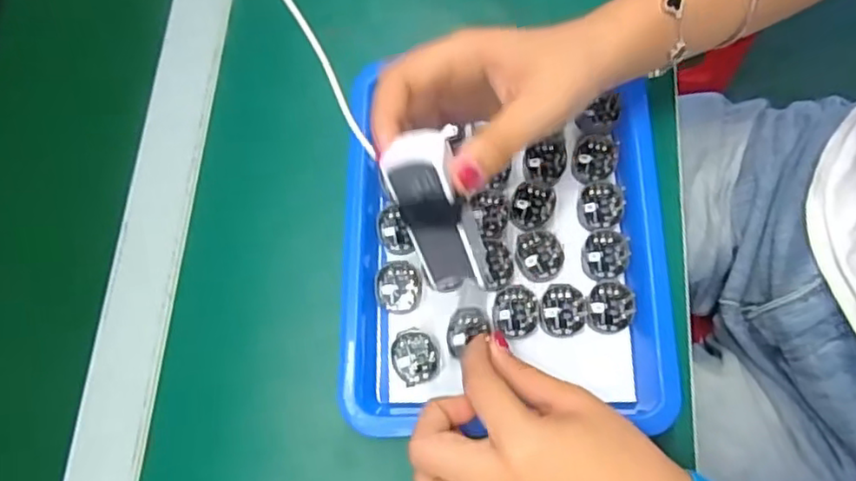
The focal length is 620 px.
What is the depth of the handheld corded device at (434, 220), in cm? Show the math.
Endpoints: (407, 132), (454, 289)
Physical span: about 7.5 cm
Span in the image = sqrt((454 - 407)^2 + (289 - 132)^2) = 164 px
Distance = focal length * physical span / span in the image = 620 * 7.5 / 164 = 28.4 cm
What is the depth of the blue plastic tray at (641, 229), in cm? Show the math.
Endpoints: (379, 62), (379, 437)
Physical span: about 21.5 cm
Span in the image = 437 - 62 = 375 px
Distance = focal length * physical span / span in the image = 620 * 21.5 / 375 = 35.5 cm
